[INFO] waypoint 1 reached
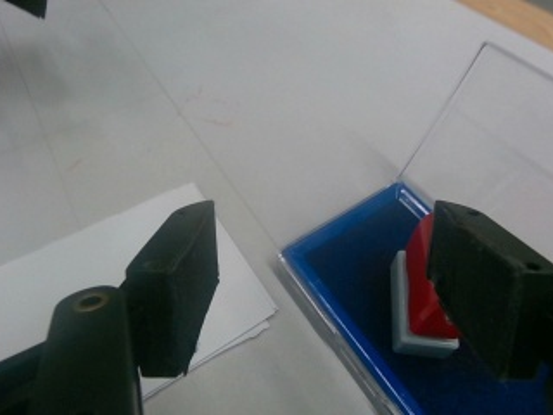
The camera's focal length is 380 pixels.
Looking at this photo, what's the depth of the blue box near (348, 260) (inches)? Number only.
7
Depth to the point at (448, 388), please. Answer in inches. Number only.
6
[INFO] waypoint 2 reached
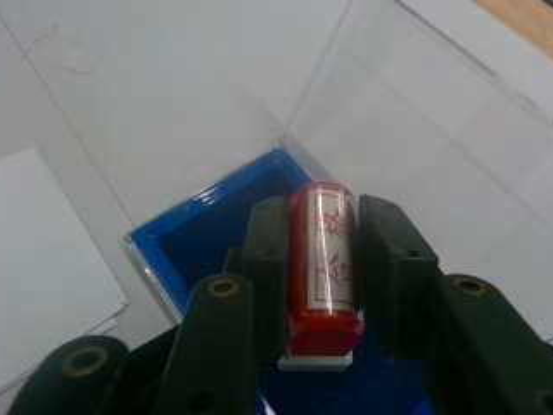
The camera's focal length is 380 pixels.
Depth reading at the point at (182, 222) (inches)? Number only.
7
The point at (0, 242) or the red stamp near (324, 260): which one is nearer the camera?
red stamp near (324, 260)
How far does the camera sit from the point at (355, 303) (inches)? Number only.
3
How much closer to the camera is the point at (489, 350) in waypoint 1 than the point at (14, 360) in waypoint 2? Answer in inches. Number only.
3
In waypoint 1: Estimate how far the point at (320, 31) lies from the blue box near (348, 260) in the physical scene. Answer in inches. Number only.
10
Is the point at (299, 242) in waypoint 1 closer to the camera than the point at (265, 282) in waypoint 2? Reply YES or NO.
NO
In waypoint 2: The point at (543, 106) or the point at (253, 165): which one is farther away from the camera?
point at (543, 106)
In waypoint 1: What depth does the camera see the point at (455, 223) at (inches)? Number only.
3
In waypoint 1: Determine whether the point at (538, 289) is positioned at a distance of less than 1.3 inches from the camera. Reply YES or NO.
NO
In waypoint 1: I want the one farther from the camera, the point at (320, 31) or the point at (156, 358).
point at (320, 31)
